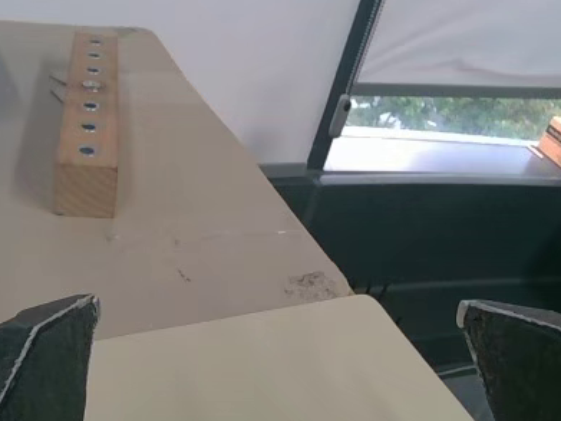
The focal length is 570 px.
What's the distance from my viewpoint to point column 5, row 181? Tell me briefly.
Looking through the camera, point column 5, row 181 is about 31.3 cm away.
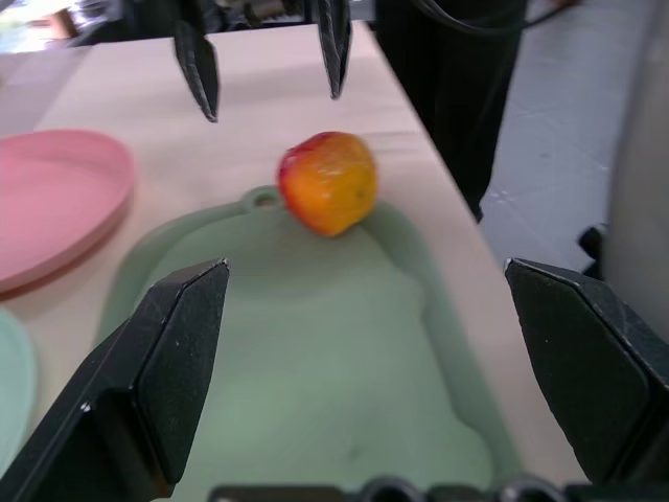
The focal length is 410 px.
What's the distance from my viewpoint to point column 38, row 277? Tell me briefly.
Looking through the camera, point column 38, row 277 is about 25.6 cm away.
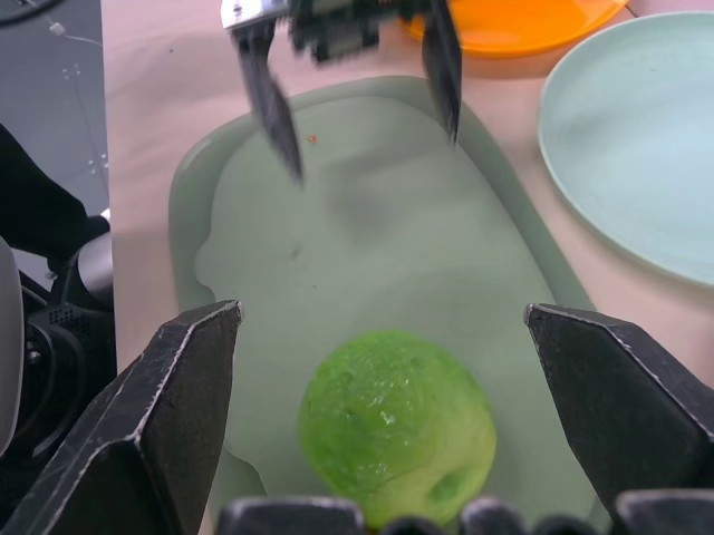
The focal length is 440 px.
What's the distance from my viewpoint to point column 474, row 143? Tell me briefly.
Looking through the camera, point column 474, row 143 is about 27.4 cm away.
